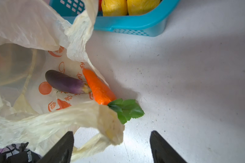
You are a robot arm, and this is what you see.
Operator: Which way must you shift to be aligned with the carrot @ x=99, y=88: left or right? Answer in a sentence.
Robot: To center on the carrot @ x=99, y=88, the arm must translate left.
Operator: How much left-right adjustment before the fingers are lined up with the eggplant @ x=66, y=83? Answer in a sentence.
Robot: The left/right displacement of the eggplant @ x=66, y=83 relative to the tool tip is 0.121 metres left.
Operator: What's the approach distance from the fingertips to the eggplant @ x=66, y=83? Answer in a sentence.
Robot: The approach depth from the fingertips to the eggplant @ x=66, y=83 is about 0.184 metres.
